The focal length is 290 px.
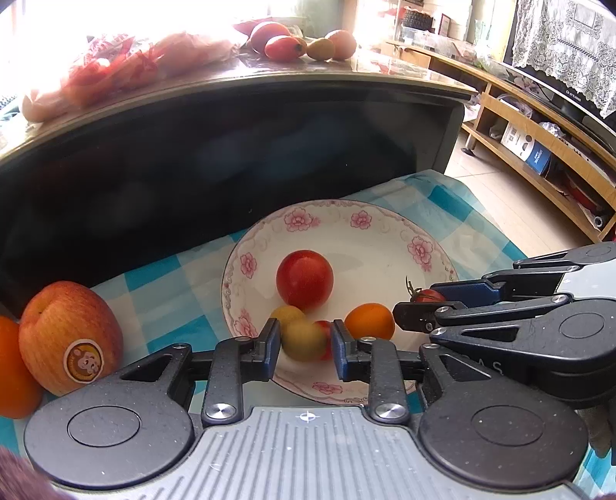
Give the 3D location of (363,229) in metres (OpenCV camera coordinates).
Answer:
(0.048, -0.027, 0.256)

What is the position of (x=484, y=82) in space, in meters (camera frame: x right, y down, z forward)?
(0.728, -0.740, 0.869)

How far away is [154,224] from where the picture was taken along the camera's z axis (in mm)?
218

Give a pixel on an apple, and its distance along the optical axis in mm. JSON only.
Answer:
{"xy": [69, 337], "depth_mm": 114}

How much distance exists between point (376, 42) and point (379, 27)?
0.125 meters

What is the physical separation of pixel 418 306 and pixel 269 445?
12.1 cm

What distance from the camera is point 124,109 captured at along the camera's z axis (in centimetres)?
14.3

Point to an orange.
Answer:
[12, 369]

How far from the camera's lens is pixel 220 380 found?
0.246 feet

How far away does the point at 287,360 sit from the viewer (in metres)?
0.174

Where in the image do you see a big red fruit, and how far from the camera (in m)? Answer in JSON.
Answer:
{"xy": [304, 280], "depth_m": 0.190}

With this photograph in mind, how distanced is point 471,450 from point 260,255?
0.665 ft

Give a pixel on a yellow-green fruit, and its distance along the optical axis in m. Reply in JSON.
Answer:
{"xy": [302, 340], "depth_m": 0.153}

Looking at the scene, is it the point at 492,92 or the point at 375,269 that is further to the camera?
the point at 492,92

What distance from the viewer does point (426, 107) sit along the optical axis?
26.7 centimetres

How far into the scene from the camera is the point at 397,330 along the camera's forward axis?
202 mm

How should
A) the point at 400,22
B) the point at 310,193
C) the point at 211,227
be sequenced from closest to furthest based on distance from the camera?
the point at 211,227 → the point at 310,193 → the point at 400,22

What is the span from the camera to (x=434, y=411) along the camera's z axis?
0.187ft

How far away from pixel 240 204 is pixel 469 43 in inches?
63.46

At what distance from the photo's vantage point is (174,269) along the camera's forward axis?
23.4cm

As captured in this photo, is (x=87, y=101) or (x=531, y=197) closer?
(x=87, y=101)
